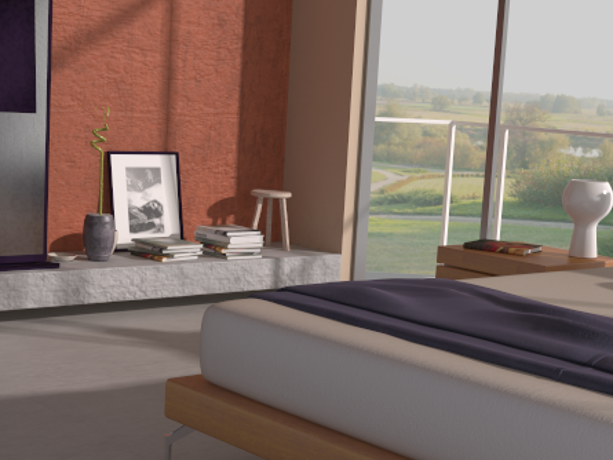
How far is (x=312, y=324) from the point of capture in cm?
350

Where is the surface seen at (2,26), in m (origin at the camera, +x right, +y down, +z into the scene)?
(-1.43, -0.95, 5.88)

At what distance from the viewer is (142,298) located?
6.37 m

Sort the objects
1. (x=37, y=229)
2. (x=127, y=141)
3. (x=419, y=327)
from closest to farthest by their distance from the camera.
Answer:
(x=419, y=327) < (x=37, y=229) < (x=127, y=141)

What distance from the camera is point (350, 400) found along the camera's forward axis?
10.6 feet

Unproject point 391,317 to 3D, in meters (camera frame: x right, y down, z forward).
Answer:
(0.25, 0.26, 3.60)

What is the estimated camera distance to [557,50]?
23.9 metres

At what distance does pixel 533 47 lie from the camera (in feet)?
78.4

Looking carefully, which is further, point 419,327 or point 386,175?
point 386,175

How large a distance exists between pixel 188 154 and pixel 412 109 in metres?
17.2

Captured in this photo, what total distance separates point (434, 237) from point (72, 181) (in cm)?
1804

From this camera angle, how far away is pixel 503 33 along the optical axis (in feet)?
21.1

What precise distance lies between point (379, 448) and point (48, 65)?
348 cm

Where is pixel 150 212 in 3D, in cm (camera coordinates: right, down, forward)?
(-88, -9, 695)

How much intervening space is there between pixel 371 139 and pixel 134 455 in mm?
3578

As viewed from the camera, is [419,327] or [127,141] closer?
[419,327]

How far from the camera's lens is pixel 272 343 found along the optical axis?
3.49 metres

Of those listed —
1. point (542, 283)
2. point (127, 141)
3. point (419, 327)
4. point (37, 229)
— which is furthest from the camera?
point (127, 141)

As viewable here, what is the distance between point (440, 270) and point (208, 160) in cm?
219

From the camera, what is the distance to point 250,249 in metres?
6.84

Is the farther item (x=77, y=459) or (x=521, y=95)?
(x=521, y=95)

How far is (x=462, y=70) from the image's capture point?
23937 millimetres

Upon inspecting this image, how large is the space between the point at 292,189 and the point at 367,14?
117cm
